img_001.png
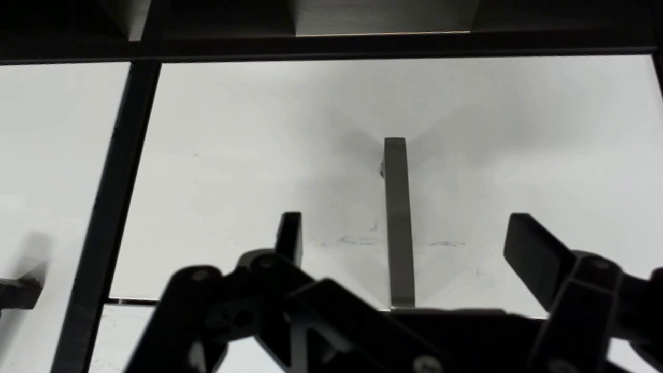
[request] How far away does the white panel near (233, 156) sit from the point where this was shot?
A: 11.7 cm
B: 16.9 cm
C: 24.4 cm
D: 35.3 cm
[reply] C
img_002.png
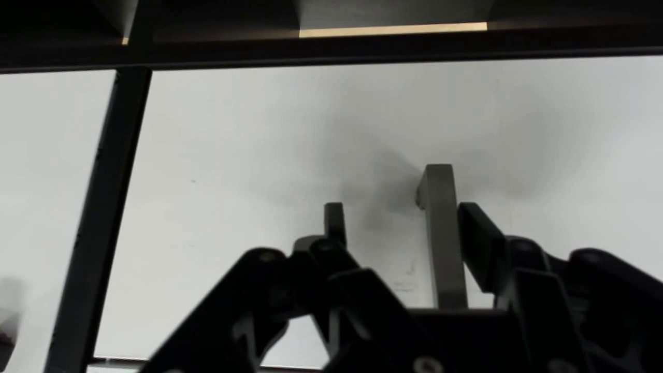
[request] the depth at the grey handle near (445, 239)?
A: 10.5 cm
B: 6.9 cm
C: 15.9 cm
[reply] C
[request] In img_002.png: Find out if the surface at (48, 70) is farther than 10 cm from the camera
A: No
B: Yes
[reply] B
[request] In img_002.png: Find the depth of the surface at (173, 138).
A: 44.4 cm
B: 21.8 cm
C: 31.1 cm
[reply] B
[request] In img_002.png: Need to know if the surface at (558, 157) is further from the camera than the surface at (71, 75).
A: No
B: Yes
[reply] A
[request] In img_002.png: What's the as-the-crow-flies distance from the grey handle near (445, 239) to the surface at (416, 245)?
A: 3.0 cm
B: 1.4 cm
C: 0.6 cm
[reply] A
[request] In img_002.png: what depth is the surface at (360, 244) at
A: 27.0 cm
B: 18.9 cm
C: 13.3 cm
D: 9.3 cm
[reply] B
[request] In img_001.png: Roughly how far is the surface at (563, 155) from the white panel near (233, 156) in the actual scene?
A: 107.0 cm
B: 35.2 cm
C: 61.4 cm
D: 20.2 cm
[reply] D
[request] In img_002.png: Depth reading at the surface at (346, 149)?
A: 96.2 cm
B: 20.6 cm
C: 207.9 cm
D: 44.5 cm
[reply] B
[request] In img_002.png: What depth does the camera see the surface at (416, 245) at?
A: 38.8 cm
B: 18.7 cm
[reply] B
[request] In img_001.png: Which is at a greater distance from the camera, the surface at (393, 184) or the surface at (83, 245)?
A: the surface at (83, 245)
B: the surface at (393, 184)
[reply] A
